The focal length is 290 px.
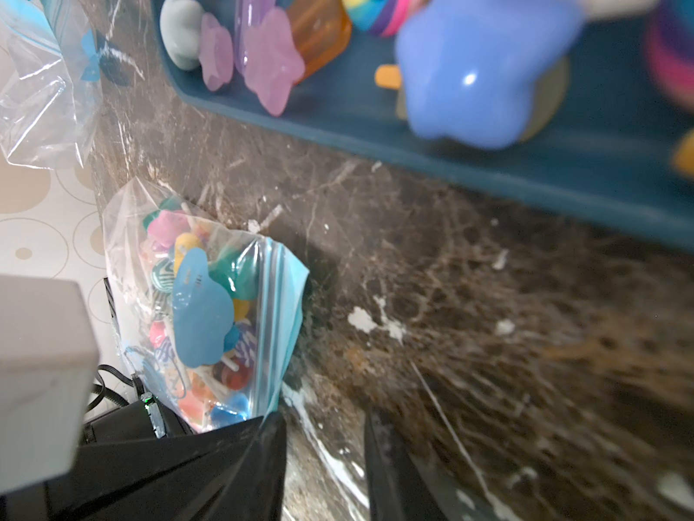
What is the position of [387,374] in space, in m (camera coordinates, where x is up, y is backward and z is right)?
(-0.032, -0.090, 0.012)

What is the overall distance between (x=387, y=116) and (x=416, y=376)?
0.063 m

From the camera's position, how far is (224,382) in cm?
14.5

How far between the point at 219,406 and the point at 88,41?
0.965 feet

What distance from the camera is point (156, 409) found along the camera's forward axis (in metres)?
0.308

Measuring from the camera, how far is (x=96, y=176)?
1.194 feet

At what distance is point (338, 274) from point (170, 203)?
0.433ft

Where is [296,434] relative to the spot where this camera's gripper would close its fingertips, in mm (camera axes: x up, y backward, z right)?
(-26, -41, -17)

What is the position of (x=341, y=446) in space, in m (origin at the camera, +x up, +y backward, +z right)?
(-0.067, -0.114, -0.003)

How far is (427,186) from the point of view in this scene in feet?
0.229

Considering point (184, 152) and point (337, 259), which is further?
point (184, 152)

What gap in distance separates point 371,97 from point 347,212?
3.0cm

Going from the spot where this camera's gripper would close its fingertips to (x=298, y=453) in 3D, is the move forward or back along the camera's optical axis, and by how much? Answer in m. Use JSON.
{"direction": "forward", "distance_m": 0.044}

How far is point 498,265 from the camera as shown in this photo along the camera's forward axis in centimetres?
6.4

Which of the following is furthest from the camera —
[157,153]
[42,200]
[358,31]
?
[42,200]

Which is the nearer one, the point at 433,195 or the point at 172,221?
the point at 433,195

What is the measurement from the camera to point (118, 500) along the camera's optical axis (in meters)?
0.091

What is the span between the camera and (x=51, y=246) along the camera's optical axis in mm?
430

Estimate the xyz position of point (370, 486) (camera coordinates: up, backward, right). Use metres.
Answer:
(-0.064, -0.090, 0.007)

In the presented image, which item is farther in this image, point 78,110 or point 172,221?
point 78,110

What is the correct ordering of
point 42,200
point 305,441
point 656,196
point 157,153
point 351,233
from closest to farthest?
point 656,196 < point 351,233 < point 305,441 < point 157,153 < point 42,200

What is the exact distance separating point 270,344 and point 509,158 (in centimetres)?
10.3

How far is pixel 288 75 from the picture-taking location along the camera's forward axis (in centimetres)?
7.3

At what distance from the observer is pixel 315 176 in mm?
93

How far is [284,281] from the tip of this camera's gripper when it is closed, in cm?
4.7

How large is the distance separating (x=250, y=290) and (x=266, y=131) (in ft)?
0.193

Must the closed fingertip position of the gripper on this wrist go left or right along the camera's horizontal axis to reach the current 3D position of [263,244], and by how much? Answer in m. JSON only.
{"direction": "left", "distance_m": 0.026}
